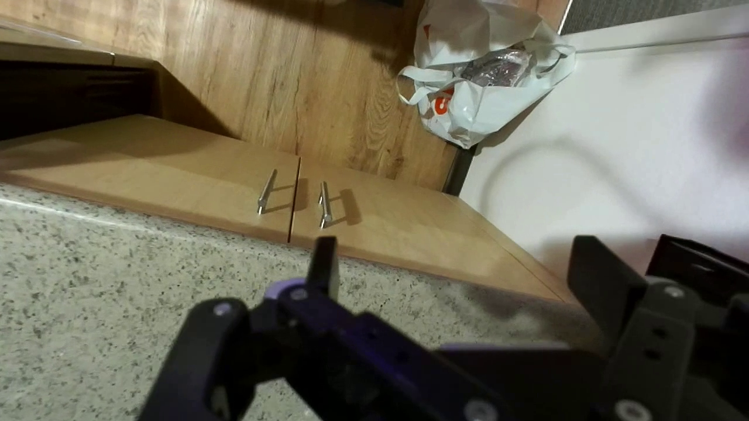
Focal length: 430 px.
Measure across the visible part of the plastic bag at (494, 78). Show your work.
True size ≈ 31.8 cm
Edge pixels: (414, 44), (541, 98)
Size in the image = √((541 − 414)² + (98 − 44)²) = 138 px
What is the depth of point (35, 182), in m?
0.49
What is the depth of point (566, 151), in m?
0.82
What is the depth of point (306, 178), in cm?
93.1
